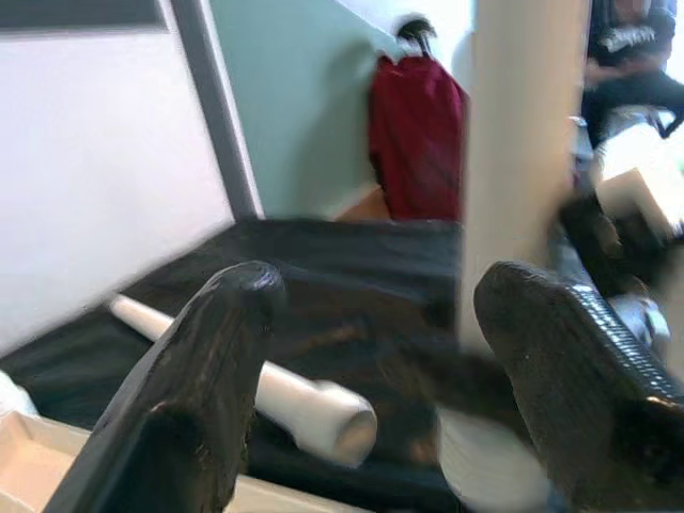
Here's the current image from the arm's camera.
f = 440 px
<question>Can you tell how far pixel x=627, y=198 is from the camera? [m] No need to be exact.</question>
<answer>Approximately 0.13 meters.</answer>
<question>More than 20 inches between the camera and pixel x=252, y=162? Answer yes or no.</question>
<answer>Yes.</answer>
